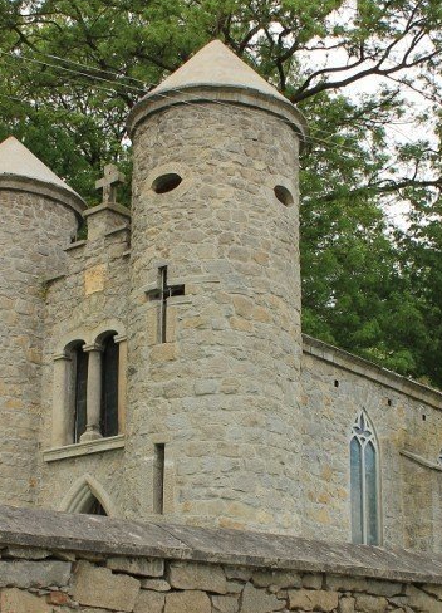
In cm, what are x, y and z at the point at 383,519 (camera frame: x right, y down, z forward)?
(255, 334, 1807)

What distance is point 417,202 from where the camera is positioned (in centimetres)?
2649

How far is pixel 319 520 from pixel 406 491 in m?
2.82

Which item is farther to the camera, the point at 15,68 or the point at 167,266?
the point at 15,68

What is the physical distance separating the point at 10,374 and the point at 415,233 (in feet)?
45.2

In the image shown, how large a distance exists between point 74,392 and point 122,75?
8.83 m

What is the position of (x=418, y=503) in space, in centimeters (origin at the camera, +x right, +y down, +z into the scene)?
(320, 317, 1859)

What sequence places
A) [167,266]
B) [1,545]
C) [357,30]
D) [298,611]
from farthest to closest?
[357,30] > [167,266] > [298,611] > [1,545]

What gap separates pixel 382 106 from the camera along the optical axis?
969 inches

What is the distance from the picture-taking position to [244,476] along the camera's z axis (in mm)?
14011

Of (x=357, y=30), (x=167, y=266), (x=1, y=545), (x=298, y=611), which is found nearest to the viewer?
(x=1, y=545)

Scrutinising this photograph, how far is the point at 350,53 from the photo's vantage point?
936 inches

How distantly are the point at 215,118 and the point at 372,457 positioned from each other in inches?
239

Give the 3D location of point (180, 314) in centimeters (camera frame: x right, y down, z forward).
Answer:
(-53, 11, 1481)

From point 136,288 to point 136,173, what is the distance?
176cm

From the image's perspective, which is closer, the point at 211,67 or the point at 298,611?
the point at 298,611

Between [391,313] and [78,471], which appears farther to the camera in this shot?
[391,313]

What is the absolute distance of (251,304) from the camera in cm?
1486

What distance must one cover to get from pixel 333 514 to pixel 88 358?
431 centimetres

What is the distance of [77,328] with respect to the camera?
17.4 meters

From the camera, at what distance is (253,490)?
14.0 meters

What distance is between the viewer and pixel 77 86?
80.7 feet

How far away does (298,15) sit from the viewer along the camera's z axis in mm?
21894
